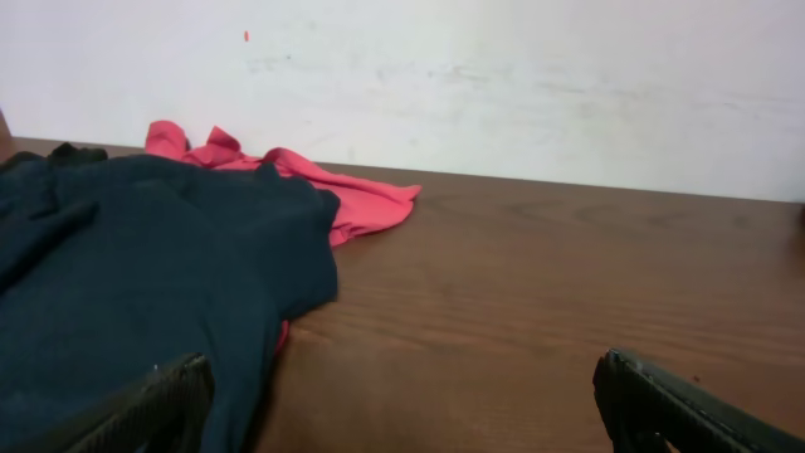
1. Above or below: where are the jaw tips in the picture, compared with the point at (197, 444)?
Above.
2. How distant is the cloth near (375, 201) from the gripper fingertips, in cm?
42 centimeters.
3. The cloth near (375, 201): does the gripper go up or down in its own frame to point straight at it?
Down.
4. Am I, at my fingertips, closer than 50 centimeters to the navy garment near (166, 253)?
Yes.
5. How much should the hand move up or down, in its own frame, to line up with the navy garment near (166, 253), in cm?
Down 7 centimeters.
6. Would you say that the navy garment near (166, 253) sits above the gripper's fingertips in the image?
Yes.
